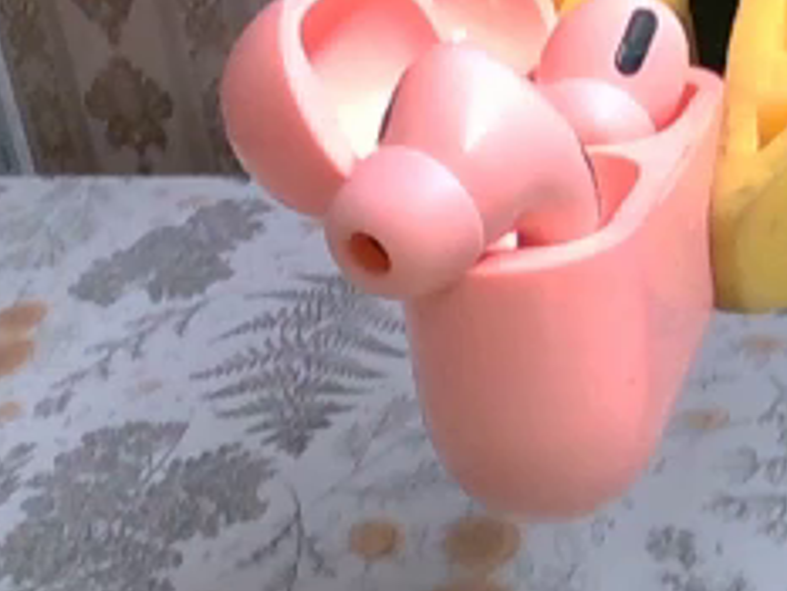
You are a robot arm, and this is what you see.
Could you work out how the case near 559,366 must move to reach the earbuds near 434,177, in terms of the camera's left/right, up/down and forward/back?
0.4 inches left; 0.6 inches up; 0.4 inches back

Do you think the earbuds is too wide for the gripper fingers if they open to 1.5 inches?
no

